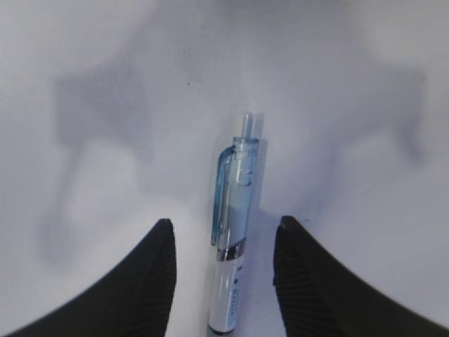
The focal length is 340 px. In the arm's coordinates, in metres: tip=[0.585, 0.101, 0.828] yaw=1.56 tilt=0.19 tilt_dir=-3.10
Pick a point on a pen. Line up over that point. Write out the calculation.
Pen: pixel (233, 239)
Going straight down, the gripper lands at: (222, 202)
Offset right in the image ≈ 0.005 m
Offset up in the image ≈ -0.016 m
Image right, in the arm's axes = (cos(yaw), sin(yaw)) = (cos(1.56), sin(1.56)) = (0.011, 1.000)
Image up, in the arm's axes = (-sin(yaw), cos(yaw)) = (-1.000, 0.011)
Move = offset right × image right + offset up × image up = 0.005 × (0.011, 1.000) + (-0.016) × (-1.000, 0.011) = (0.016, 0.005) m
Goal = tip + move = (0.585, 0.101) + (0.016, 0.005) = (0.601, 0.106) m
Length of the move = √(0.016² + 0.005²) = 0.017 m
Lined up before moving (within 0.02 m)? 0.017 < 0.02, so yes
